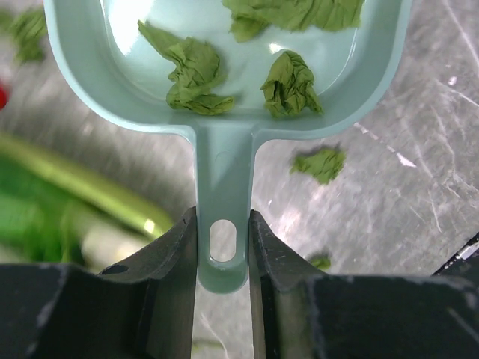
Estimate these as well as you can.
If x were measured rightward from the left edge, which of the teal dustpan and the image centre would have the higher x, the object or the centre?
the centre
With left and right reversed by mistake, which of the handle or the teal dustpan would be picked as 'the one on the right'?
the teal dustpan
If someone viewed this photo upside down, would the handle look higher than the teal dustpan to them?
yes
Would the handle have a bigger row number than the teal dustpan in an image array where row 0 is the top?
yes
